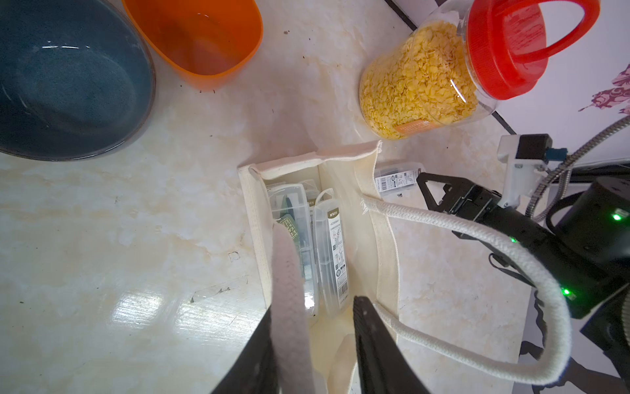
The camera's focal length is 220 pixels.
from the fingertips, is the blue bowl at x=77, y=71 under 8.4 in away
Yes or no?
no
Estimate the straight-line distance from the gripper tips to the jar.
10.5 in
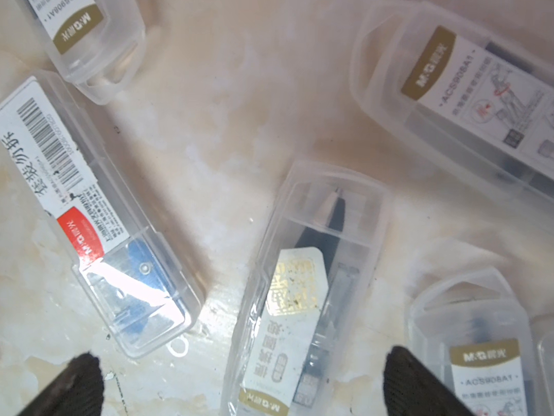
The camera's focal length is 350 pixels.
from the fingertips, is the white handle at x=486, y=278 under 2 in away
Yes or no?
no
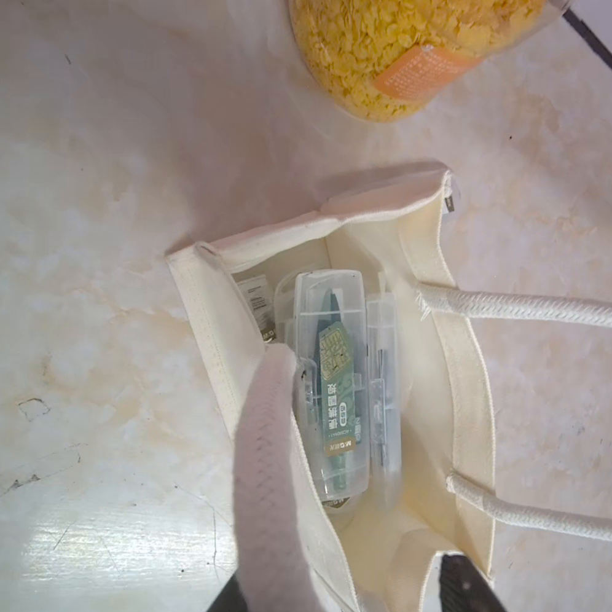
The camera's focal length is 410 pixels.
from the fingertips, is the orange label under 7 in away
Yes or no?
no
